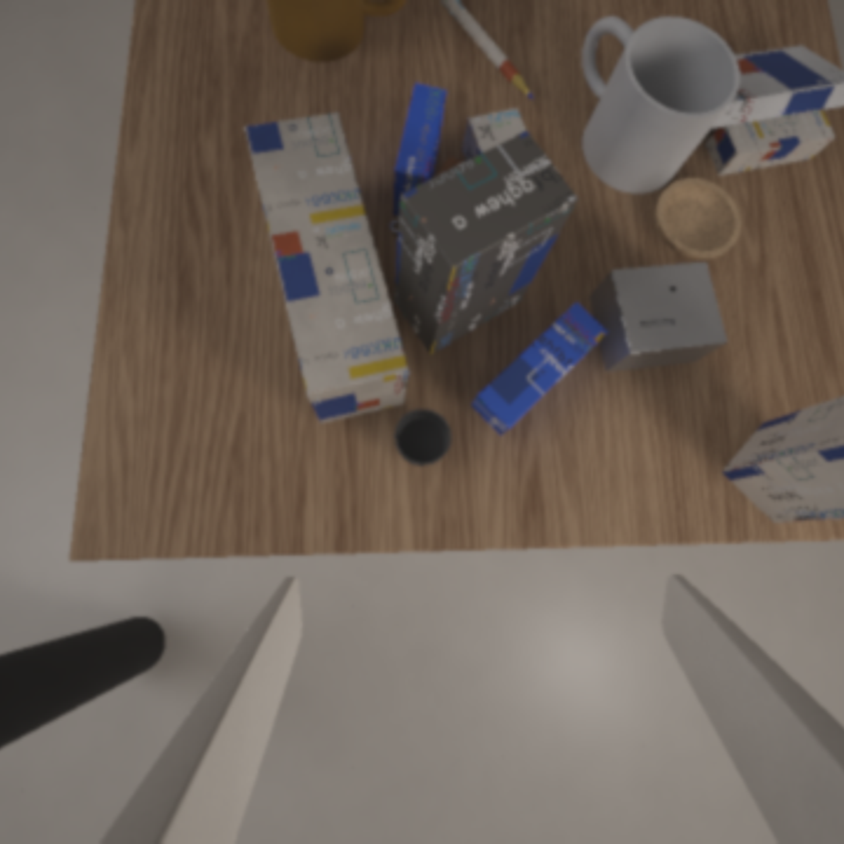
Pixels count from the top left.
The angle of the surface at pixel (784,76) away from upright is 66°.
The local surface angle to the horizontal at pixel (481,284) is 90°.
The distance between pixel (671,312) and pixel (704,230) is 11 cm.
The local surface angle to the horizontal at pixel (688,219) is 0°.
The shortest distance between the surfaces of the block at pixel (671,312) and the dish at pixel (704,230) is 2 cm.
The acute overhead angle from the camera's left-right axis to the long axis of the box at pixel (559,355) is 44°.
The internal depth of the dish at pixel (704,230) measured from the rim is 1 cm.
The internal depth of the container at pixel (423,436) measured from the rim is 2 cm.
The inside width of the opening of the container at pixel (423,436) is 3 cm.
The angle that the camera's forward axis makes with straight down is 13°.
